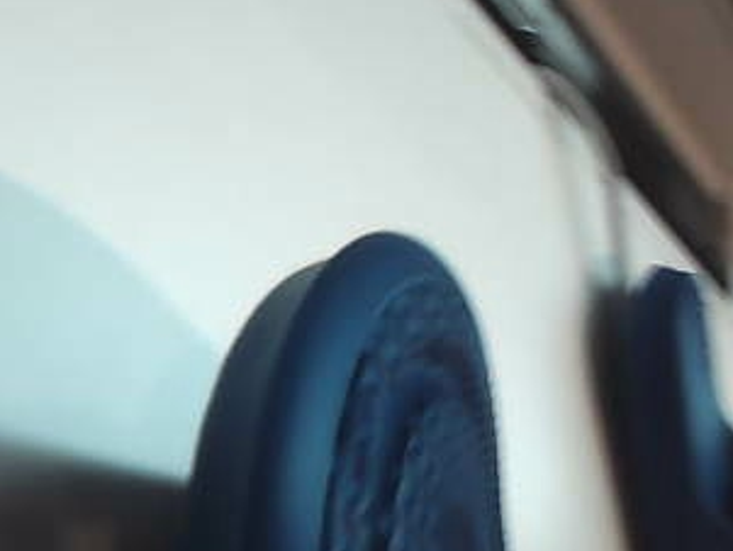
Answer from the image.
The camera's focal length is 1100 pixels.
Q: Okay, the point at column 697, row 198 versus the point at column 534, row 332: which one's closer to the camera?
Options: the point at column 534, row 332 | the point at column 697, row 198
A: the point at column 534, row 332
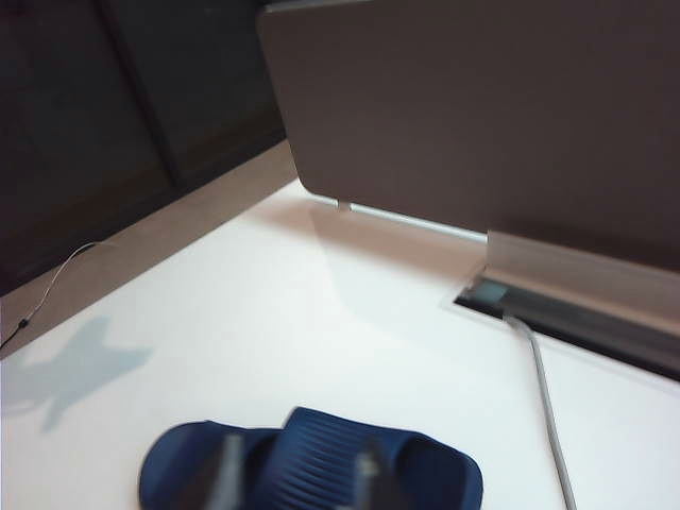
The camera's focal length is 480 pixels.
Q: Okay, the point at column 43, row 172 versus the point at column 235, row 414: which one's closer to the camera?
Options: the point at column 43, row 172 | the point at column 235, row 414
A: the point at column 235, row 414
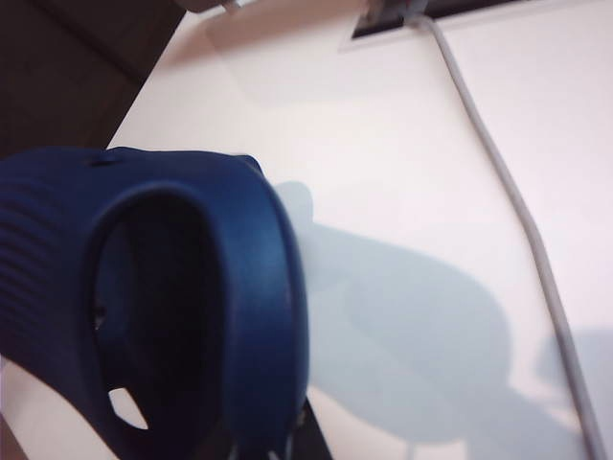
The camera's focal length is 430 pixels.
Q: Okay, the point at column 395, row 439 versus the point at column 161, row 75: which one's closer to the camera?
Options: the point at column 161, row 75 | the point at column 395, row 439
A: the point at column 395, row 439
